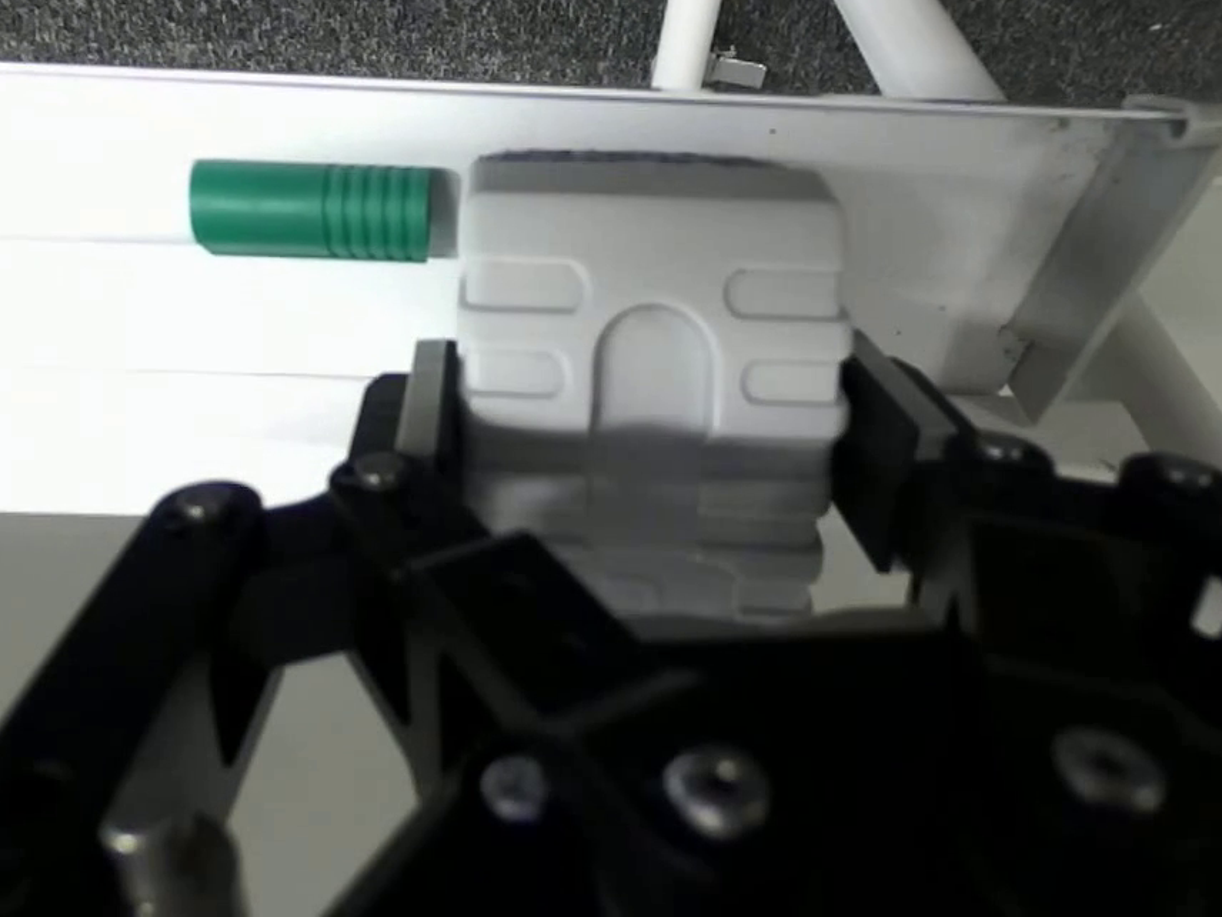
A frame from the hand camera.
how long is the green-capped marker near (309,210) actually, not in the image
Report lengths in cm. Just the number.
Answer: 4.2
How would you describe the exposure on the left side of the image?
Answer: The white surface on the left is very bright and appears overexposed.
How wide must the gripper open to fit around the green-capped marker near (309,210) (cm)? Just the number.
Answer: 1.7
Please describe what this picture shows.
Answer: A black robotic gripper is positioned around a light grey eraser at a white tray, with a green ridged cylindrical object lying to the left.
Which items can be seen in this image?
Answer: Whiteboard eraser, green marker cap, white tray, black gripper, dark carpet
